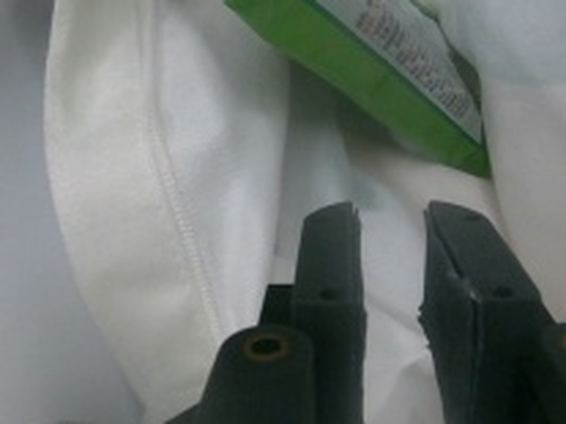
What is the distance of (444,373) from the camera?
0.279ft

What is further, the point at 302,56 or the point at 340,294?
the point at 302,56

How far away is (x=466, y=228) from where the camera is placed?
0.094 meters

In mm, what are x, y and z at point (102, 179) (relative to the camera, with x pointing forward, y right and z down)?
(170, -49, -9)

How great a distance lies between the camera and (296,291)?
0.080 meters

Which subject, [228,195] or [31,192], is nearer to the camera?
[228,195]

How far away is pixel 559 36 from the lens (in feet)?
0.535

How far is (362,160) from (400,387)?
7.8 centimetres

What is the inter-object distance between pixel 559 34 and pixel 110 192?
0.134 meters

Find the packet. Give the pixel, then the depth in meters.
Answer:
(348, 12), 0.138 meters

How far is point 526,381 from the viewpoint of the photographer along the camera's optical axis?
0.233 ft

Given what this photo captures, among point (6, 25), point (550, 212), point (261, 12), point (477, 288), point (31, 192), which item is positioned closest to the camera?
point (477, 288)

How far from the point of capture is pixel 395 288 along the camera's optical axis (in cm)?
18.7

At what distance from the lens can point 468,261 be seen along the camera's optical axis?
0.272ft

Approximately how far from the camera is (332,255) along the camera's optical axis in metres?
0.089

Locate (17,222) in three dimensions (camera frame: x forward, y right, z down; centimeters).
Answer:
(24.1, -10.2, 0.4)

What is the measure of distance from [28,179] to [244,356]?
0.684 feet

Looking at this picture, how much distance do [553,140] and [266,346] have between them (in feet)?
0.402
